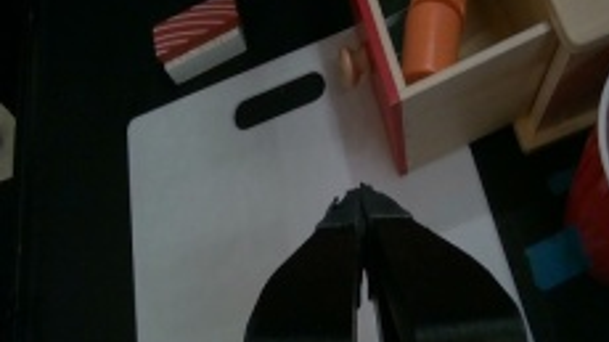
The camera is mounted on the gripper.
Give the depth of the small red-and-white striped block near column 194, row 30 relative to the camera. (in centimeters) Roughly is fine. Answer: Roughly 36 centimeters
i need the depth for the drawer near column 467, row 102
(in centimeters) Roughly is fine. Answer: Roughly 27 centimeters
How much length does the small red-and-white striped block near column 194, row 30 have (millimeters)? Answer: Roughly 75 millimeters
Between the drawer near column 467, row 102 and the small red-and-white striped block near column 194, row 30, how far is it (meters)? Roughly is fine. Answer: Roughly 0.23 meters
